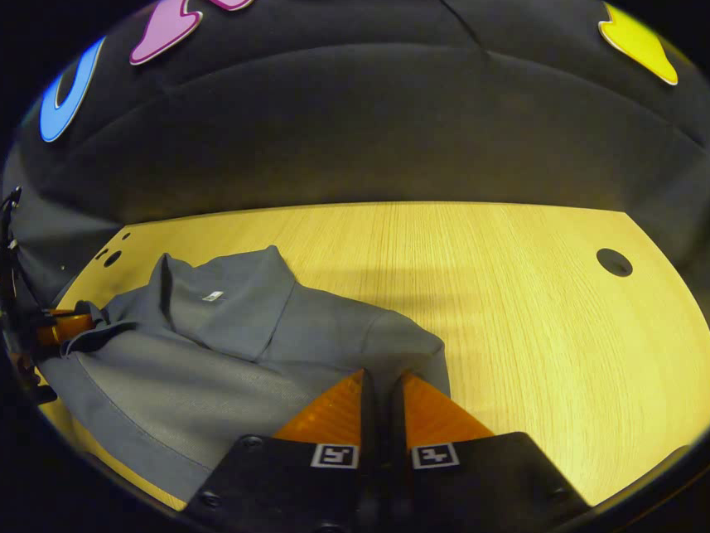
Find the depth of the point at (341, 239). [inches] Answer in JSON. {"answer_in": 11}
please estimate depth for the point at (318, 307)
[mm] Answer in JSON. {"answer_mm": 204}
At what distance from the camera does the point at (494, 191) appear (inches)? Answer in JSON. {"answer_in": 11}
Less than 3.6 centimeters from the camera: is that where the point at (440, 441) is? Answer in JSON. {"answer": false}
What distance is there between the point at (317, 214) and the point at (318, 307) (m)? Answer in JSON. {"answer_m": 0.17}
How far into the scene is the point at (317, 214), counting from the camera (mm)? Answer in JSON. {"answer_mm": 333}
